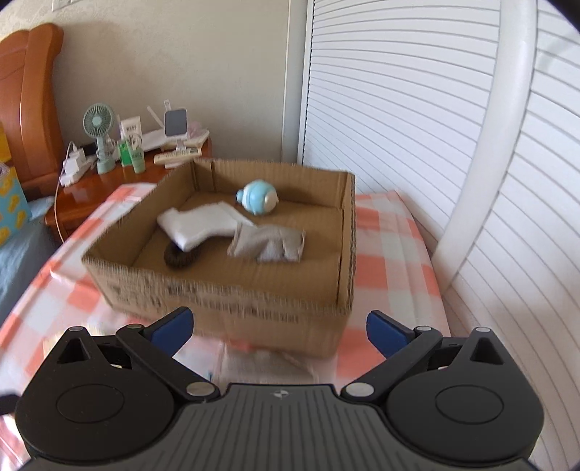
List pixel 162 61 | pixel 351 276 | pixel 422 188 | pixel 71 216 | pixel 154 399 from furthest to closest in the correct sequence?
pixel 162 61 > pixel 71 216 > pixel 422 188 > pixel 351 276 > pixel 154 399

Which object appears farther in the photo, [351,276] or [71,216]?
[71,216]

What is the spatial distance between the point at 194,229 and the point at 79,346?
0.728ft

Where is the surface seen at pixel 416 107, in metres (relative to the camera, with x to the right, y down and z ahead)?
(0.218, -0.228, 0.357)

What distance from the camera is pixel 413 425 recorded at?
0.149 feet

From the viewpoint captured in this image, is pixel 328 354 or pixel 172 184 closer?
pixel 328 354

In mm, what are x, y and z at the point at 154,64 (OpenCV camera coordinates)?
(-417, -598, 654)

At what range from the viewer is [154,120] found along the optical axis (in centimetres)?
77.8

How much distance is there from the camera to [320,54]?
63.8cm

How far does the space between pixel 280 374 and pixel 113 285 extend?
172mm

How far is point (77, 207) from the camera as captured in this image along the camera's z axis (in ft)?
1.686

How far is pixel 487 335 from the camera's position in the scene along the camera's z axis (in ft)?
0.253

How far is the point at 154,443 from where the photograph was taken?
0.040 meters

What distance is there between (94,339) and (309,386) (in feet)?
0.274

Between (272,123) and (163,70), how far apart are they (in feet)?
1.443

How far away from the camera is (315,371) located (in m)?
0.212

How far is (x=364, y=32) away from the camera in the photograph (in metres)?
0.417

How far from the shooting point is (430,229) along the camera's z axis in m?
0.386

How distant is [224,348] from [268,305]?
0.239ft

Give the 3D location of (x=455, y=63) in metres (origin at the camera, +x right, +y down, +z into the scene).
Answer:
(0.238, -0.255, 0.248)

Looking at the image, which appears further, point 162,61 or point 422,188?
point 162,61

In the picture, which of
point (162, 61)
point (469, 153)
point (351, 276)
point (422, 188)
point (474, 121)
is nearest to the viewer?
point (351, 276)

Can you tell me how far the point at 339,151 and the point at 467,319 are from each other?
0.523 meters
